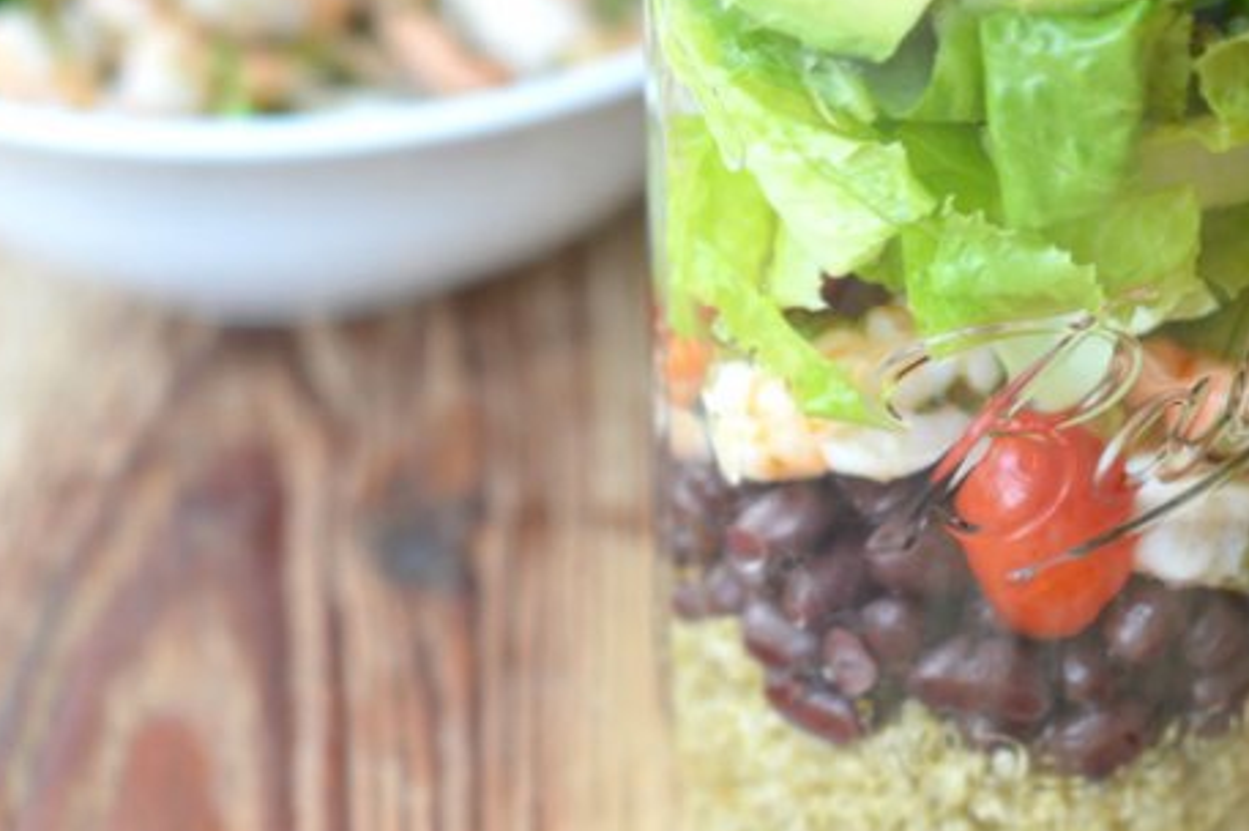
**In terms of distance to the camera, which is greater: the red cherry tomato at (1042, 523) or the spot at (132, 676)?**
the spot at (132, 676)

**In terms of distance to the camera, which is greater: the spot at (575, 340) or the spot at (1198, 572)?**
the spot at (575, 340)

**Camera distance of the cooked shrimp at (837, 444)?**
48.5 centimeters

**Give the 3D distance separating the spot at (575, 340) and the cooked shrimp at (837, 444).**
19.9 centimeters

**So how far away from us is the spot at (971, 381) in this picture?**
47.6 centimeters

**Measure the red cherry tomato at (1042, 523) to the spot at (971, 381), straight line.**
2.0 centimeters

